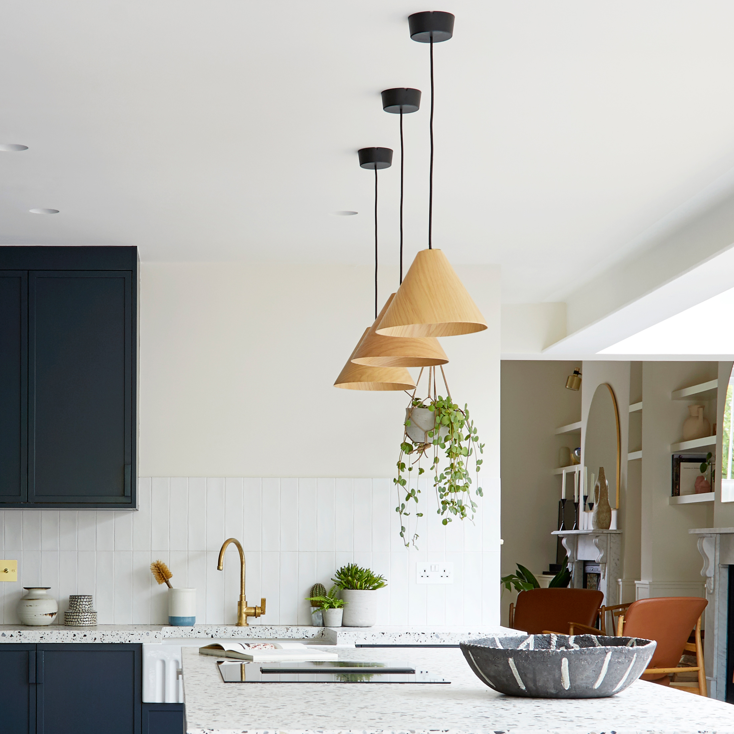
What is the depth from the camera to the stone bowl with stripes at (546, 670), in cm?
298.2
